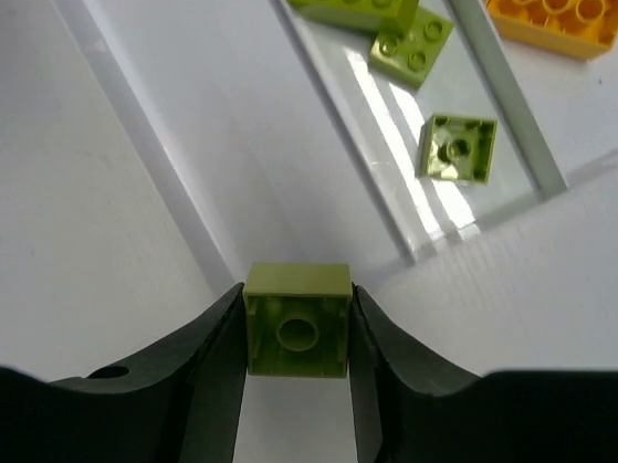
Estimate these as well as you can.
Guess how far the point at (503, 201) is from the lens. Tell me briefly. Looking through the camera, the point at (503, 201) is about 23.6 cm away.
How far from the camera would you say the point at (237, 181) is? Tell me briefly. The estimated depth of the point at (237, 181) from the camera is 25.5 cm.
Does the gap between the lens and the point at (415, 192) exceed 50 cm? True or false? False.
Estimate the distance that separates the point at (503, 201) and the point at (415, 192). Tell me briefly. The point at (503, 201) and the point at (415, 192) sit about 4.9 cm from each other.
